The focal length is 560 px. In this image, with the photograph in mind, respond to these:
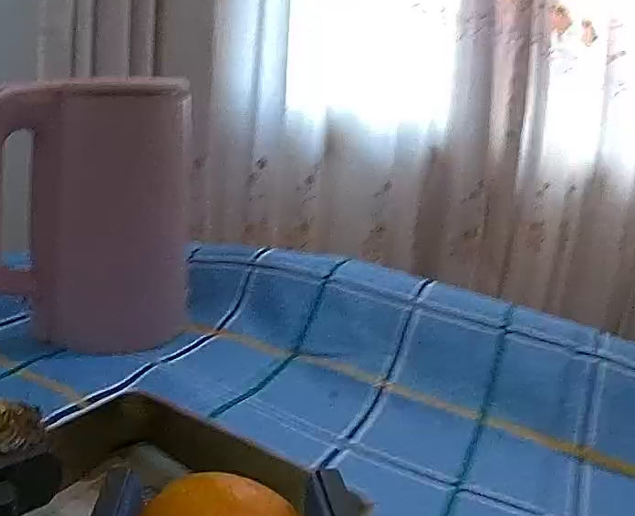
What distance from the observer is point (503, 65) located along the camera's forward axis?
1385 millimetres

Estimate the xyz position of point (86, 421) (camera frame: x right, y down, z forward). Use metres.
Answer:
(-0.117, 0.082, 0.259)

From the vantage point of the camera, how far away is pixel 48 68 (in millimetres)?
847

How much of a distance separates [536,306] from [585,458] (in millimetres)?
1522

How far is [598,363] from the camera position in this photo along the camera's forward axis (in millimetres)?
384

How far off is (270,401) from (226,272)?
18.0 cm

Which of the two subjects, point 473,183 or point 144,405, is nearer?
point 144,405

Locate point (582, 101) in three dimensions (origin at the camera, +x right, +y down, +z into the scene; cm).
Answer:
(90.4, -54.3, 169.5)

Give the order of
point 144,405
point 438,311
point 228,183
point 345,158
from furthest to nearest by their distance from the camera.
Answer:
1. point 345,158
2. point 228,183
3. point 438,311
4. point 144,405

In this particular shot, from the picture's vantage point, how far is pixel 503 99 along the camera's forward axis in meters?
1.423

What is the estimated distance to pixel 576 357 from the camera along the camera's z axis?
39.2 cm

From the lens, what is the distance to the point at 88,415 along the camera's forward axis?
0.260 meters

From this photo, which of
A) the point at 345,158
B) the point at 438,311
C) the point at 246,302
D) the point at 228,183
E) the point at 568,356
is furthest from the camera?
the point at 345,158

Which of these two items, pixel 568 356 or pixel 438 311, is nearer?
pixel 568 356

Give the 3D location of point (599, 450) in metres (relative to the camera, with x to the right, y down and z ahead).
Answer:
(0.205, 0.125, 0.344)

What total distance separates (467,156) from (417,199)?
179mm

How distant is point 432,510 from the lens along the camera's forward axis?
0.285 metres

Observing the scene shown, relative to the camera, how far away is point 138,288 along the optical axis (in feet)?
1.391

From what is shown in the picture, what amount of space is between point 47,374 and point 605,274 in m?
2.053

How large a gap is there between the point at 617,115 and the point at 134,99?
195.9cm

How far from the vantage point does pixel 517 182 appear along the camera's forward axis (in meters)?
1.577

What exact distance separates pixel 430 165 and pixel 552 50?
604 millimetres

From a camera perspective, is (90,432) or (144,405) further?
(144,405)
